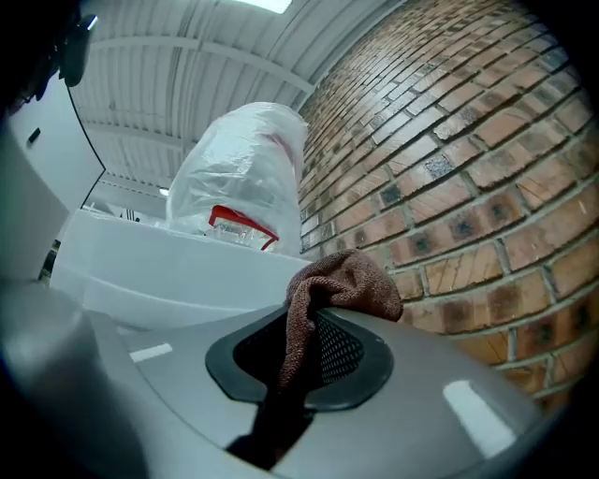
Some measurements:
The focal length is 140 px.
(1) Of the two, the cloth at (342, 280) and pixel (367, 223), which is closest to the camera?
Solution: Pretty sure it's the cloth at (342, 280).
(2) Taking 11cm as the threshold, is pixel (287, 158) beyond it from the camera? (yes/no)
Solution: Yes
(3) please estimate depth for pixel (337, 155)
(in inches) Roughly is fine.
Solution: It's about 18in away.
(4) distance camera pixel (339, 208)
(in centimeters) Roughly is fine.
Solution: Its depth is about 39cm.
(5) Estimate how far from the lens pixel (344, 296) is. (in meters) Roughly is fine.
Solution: About 0.10m.
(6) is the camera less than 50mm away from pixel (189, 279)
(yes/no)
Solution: No
